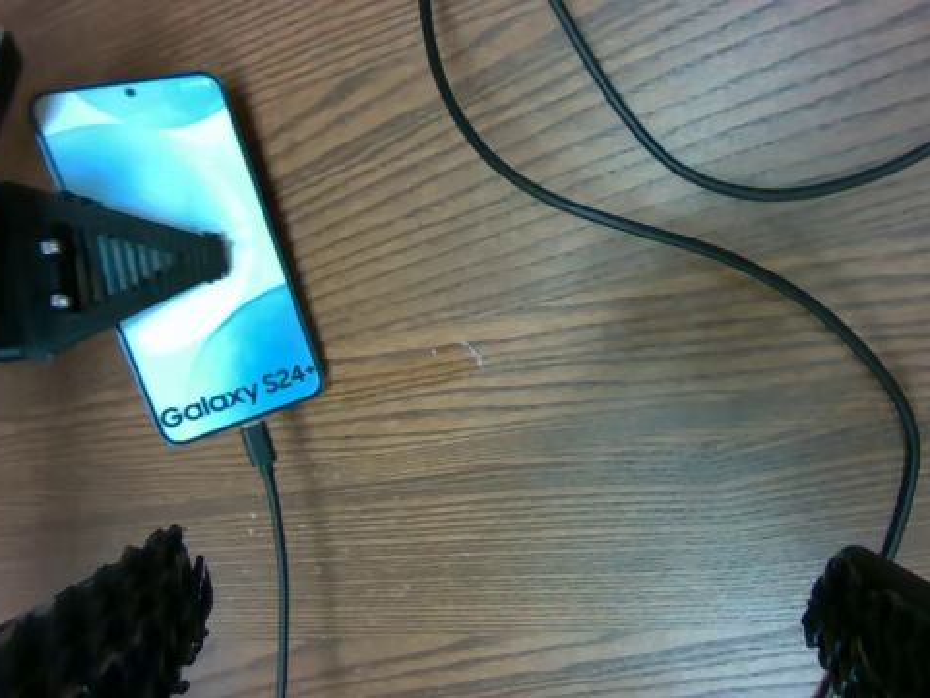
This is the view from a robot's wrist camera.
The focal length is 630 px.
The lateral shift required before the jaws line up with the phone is 17 cm to the left.
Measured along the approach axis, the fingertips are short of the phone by 22 cm.
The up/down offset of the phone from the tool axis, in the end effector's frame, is 4 cm up.
